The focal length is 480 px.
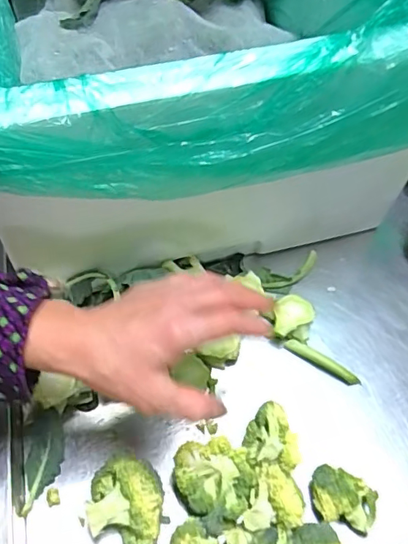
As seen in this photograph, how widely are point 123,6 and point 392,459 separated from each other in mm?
596

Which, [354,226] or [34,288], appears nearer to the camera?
[34,288]

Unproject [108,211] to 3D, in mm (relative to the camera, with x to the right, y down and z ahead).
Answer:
(-85, -55, 421)

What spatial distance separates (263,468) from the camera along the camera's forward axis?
1.350 feet

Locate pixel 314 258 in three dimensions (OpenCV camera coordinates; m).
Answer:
(0.122, -0.018, 0.570)

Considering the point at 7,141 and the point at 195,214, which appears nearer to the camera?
the point at 7,141

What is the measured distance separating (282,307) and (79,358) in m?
0.25

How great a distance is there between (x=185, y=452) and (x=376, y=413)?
18.7 centimetres

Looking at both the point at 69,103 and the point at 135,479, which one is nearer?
the point at 69,103

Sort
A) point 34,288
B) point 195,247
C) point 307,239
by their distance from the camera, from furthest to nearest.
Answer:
point 307,239 → point 195,247 → point 34,288

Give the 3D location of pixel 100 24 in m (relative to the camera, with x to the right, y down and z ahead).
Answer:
(-0.138, -0.331, 0.596)

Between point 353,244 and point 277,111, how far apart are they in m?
0.26

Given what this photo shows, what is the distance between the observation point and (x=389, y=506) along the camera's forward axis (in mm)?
451

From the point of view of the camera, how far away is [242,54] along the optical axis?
1.152 ft

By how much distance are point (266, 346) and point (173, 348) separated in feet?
0.67

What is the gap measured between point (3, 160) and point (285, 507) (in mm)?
327

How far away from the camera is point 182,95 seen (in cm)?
33.5

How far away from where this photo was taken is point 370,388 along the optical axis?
498 mm

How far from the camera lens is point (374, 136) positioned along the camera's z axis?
426mm

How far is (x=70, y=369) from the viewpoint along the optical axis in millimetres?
323

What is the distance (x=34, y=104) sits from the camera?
310 mm

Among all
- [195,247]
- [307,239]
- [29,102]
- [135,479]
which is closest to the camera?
[29,102]

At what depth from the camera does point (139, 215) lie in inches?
17.13
